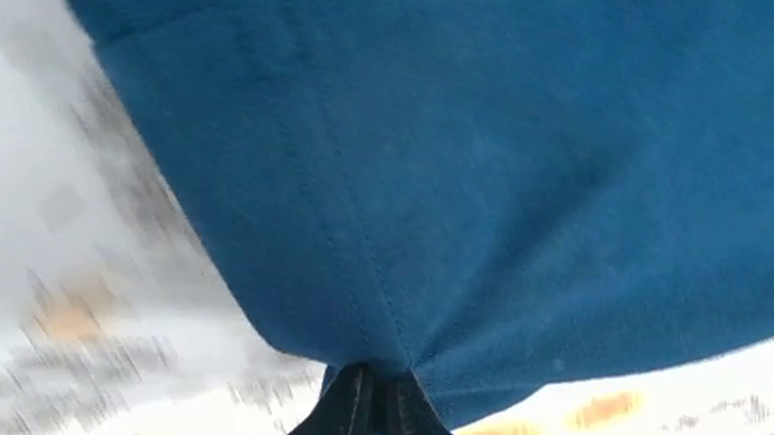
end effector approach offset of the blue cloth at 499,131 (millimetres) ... 25
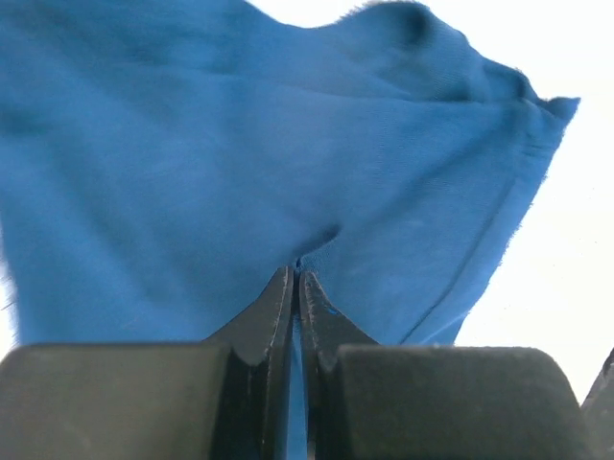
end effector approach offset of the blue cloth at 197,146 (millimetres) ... 35
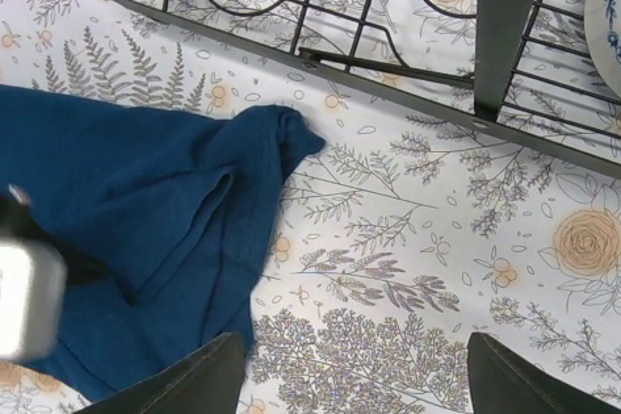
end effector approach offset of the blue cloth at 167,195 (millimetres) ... 179
